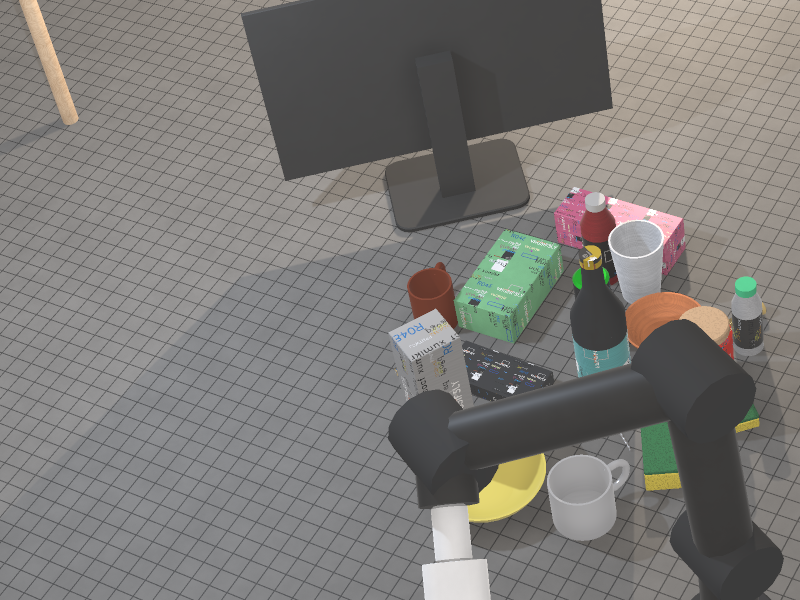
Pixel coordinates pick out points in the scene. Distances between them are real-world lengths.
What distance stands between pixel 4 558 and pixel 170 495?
0.251 metres

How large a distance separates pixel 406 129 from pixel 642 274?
1.523 ft

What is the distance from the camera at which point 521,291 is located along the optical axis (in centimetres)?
296.2

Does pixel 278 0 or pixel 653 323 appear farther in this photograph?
pixel 278 0

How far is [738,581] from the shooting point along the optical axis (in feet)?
7.797

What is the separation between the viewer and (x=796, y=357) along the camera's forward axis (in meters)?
2.864

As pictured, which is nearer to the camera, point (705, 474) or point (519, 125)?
point (705, 474)

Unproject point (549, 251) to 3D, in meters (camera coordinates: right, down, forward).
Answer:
(0.226, -0.073, 3.012)

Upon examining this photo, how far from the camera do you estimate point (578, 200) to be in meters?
3.073

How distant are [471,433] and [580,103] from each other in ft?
3.230

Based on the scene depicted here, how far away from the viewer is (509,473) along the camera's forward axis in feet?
9.159

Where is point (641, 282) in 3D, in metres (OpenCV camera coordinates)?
(0.357, -0.026, 2.941)

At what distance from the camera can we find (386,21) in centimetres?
298.1

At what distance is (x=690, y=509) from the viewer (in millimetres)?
2326

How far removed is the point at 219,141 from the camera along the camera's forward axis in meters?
3.413

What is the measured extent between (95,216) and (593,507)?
110.5cm

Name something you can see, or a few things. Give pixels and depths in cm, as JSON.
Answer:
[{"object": "sponge", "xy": [659, 458], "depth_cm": 272.1}, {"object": "mug", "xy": [433, 293], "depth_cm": 303.3}]
